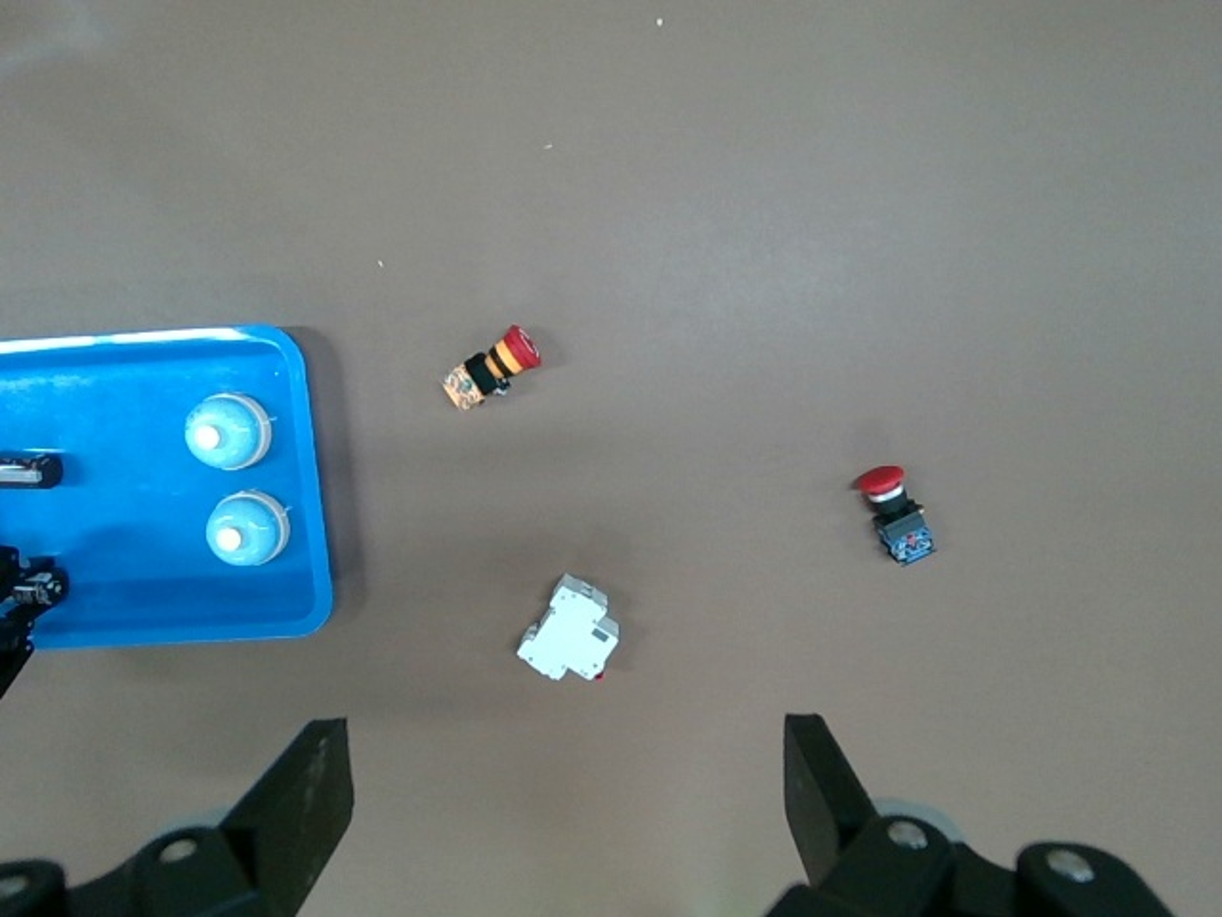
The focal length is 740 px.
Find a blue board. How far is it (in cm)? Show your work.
Location: (107, 400)
Endpoints: (154, 333), (170, 642)
Apparent size = √((170 - 154)² + (642 - 333)²) = 309 px
Actual size ≈ 25.8 cm
Distance = focal length × actual size / apparent size = 740 × 25.8 / 309 = 61.8 cm
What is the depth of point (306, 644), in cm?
66.3
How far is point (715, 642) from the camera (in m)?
0.657
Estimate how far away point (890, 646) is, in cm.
65.5
